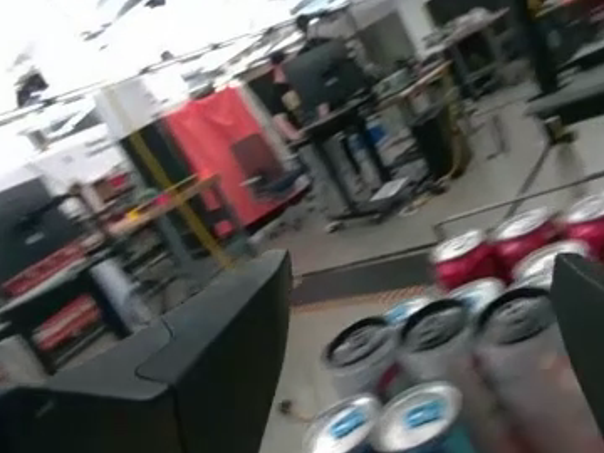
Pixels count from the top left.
Does the silver can near (359, 358) have a width larger than 2cm? Answer yes or no.
yes

Please compute the straight-line distance between the silver can near (359, 358) and the blue canned beverage near (423, 443).
~8.6cm

Between the silver can near (359, 358) and the blue canned beverage near (423, 443), which is nearer the lens?
The closer one is the blue canned beverage.

